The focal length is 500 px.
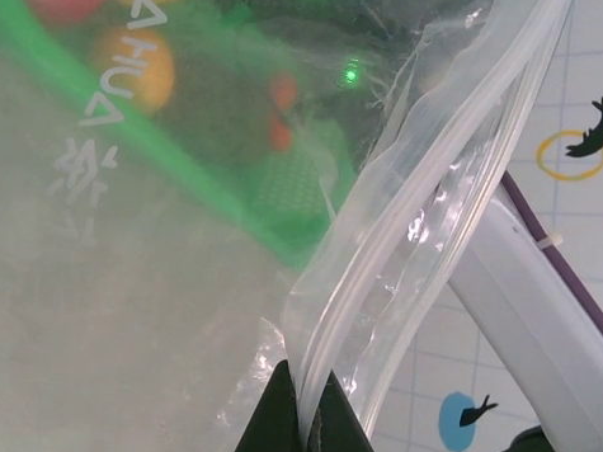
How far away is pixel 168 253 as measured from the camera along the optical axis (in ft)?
1.343

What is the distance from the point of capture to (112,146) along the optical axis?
1.136ft

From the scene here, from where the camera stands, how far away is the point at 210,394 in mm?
482

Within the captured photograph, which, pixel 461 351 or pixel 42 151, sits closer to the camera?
pixel 42 151

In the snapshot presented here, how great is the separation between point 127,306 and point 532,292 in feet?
0.913

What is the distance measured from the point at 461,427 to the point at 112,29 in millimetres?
656

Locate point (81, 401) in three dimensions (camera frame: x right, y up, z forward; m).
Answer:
(-0.153, -0.123, 0.346)

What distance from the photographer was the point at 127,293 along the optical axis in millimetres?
374

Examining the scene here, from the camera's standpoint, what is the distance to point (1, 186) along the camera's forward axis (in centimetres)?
28.0

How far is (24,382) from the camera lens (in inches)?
12.05

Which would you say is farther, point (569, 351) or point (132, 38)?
point (132, 38)

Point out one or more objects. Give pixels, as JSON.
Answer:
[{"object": "zipper", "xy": [428, 164]}]

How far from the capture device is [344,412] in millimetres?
72

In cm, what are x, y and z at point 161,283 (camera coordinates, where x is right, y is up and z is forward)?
(-11.4, -4.7, 40.7)

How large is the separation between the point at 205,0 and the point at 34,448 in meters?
0.315

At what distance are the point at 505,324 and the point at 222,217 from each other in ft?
0.817

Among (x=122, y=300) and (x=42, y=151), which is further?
(x=122, y=300)

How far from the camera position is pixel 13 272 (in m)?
0.292
